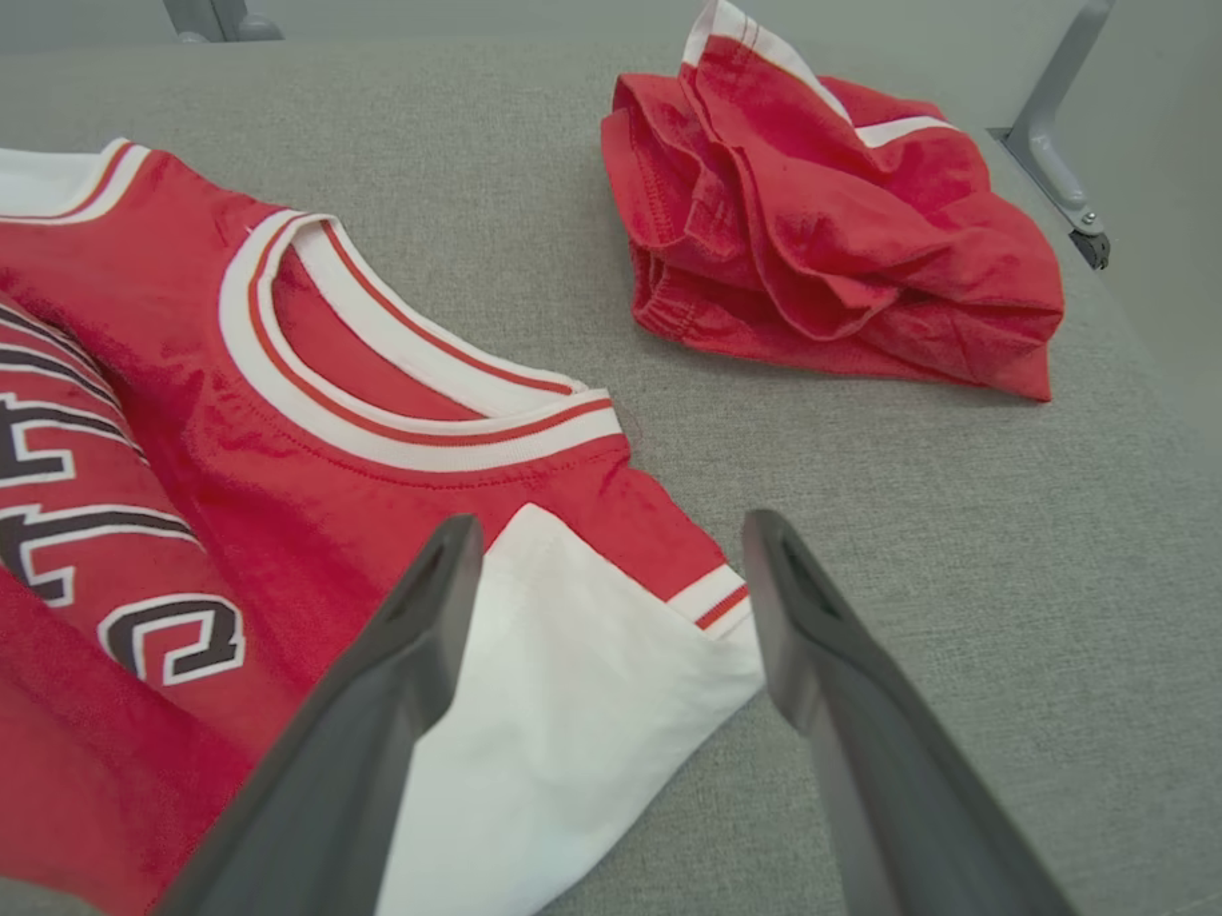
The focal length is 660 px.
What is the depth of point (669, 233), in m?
0.21
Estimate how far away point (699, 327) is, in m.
0.22
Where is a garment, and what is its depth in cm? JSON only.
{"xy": [836, 258], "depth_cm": 19.9}
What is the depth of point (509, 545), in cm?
18.7
